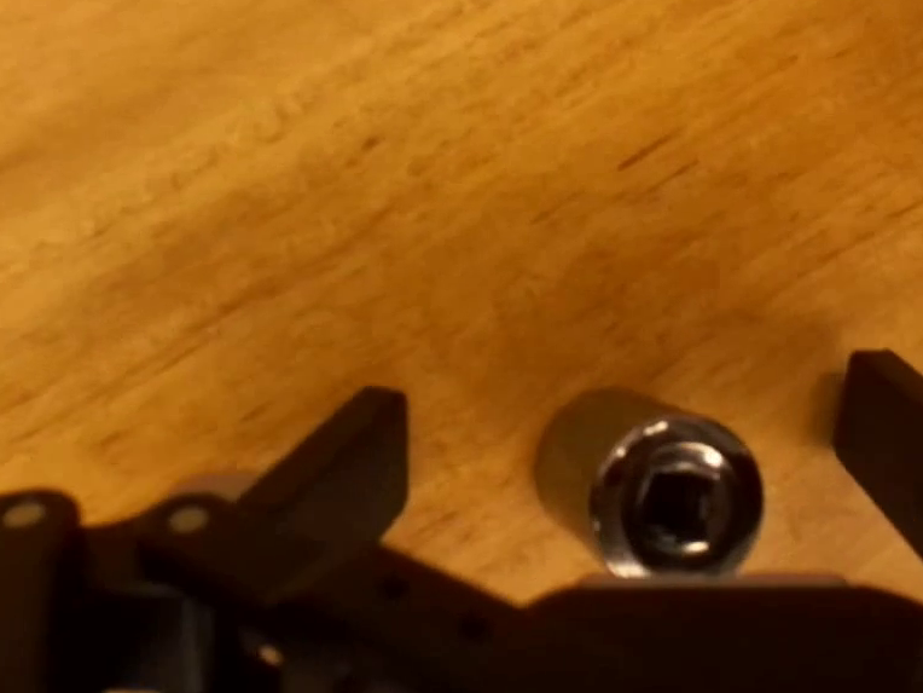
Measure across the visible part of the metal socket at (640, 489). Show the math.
Real size: about 3.4 cm
Edges: (537, 452), (758, 531)
Size in the image = sqrt((758 - 537)^2 + (531 - 452)^2) = 235 px
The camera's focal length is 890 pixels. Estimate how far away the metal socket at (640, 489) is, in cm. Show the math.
Depth = focal length * real size / size in the image = 890 * 3.4 / 235 = 12.9 cm
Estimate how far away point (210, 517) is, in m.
0.109
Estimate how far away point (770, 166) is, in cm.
15.1
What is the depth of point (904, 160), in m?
0.156
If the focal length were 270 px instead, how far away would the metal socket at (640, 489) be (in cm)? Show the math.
Depth = focal length * real size / size in the image = 270 * 3.4 / 235 = 3.9 cm
